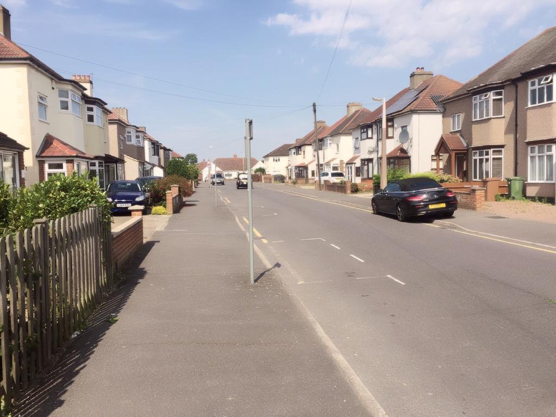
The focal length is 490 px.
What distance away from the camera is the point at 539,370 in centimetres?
439

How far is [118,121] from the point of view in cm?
4506

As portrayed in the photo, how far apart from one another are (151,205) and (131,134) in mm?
29317

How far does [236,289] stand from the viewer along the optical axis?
757 cm

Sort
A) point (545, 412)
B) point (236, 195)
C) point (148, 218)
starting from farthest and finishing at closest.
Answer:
1. point (236, 195)
2. point (148, 218)
3. point (545, 412)

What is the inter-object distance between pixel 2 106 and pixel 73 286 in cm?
1935

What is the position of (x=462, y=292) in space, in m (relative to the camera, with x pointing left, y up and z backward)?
(-2.73, -1.25, -7.22)

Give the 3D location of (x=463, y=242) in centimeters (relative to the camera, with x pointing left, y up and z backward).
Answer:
(-467, -85, -1223)

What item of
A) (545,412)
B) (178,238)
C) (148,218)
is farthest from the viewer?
(148,218)

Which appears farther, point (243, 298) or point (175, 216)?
point (175, 216)

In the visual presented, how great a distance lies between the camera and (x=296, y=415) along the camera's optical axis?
142 inches

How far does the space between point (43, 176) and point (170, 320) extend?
774 inches

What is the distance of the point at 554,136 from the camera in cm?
2141

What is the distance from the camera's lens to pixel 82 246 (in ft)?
19.4

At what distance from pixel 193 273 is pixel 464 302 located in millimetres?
4604

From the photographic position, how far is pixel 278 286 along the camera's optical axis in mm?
7773

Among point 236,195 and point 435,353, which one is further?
point 236,195

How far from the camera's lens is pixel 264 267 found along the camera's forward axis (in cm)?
948

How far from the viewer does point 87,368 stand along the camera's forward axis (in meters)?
4.45

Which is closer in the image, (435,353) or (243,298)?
(435,353)

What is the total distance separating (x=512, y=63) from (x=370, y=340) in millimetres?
26432

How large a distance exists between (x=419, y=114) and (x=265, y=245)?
26624 millimetres

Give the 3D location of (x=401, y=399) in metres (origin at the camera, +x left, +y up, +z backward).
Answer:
(-0.99, -1.54, -3.92)
